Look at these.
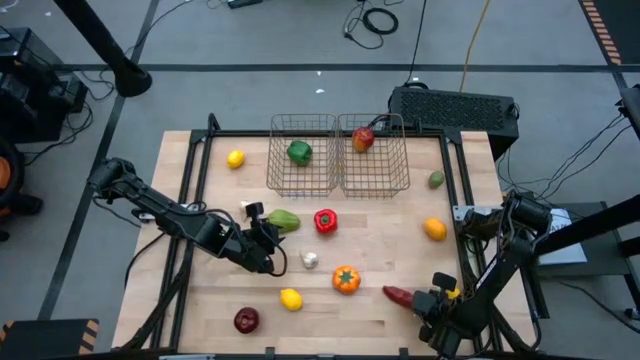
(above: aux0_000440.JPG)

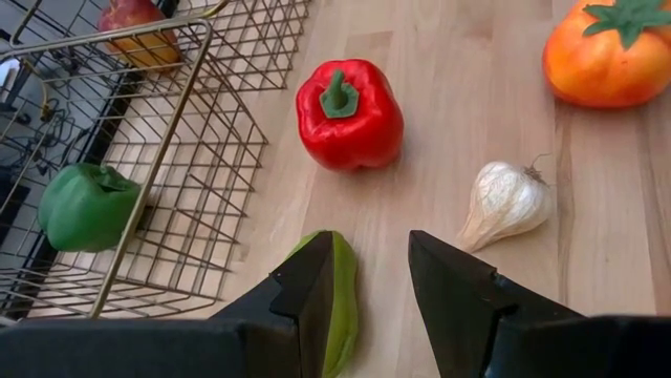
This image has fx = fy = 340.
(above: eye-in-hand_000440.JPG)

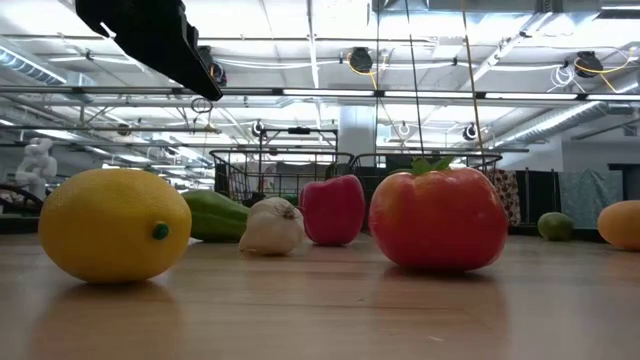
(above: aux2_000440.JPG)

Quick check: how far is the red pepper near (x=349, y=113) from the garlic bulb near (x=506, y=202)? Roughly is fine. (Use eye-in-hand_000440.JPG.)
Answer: I'd say 11 cm.
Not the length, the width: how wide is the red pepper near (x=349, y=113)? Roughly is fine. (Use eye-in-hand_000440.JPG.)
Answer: Somewhere near 7 cm.
